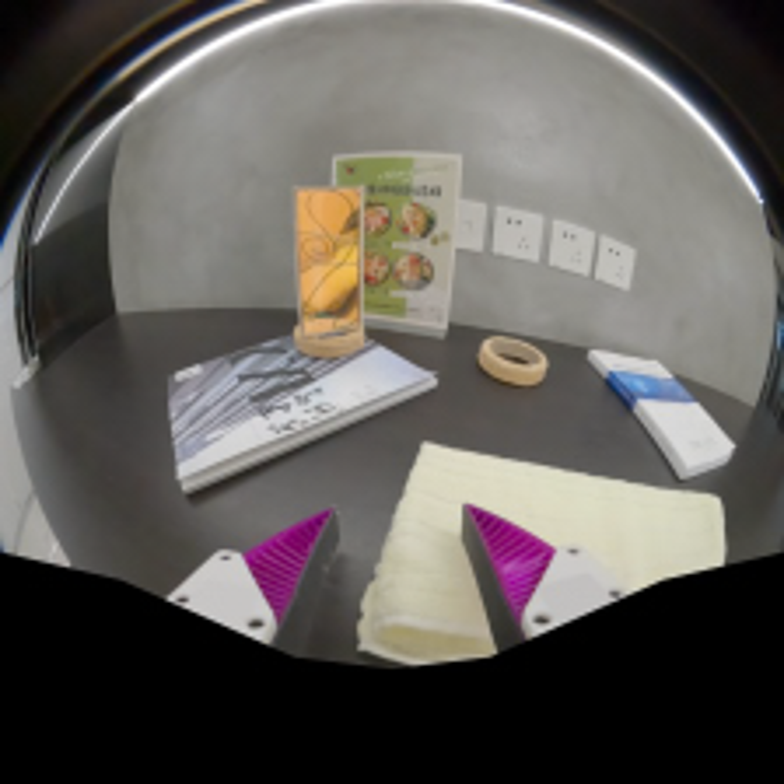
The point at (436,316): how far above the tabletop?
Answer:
around 3.2 centimetres
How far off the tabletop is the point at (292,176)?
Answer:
around 28.4 centimetres
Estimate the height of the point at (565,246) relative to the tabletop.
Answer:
around 19.0 centimetres
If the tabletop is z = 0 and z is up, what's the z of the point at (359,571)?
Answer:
around 0.0 centimetres
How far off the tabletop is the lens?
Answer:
around 20.1 centimetres
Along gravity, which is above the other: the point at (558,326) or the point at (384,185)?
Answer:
the point at (384,185)
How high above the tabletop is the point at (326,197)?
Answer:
around 22.2 centimetres
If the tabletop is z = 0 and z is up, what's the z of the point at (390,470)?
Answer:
around 0.0 centimetres
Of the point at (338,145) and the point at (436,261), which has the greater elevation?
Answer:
the point at (338,145)
